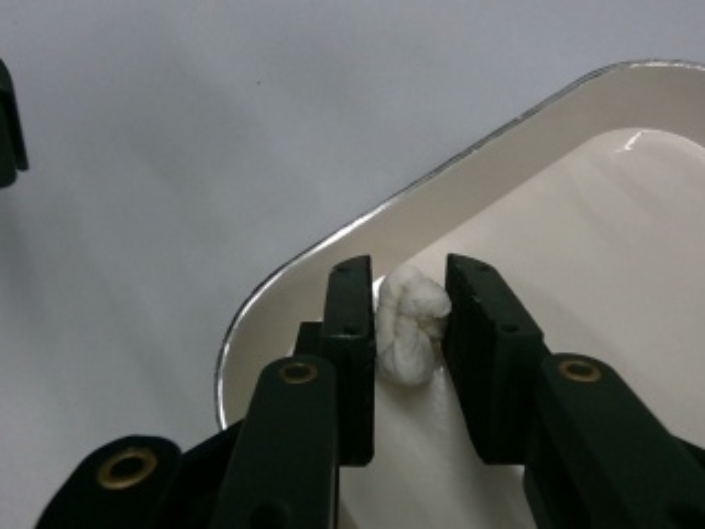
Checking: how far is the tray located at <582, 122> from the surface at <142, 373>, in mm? 136
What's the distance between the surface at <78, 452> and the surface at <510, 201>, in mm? 127
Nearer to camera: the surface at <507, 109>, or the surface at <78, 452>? surface at <78, 452>
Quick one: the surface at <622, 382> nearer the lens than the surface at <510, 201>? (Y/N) Y.
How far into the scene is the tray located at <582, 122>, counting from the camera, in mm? 130
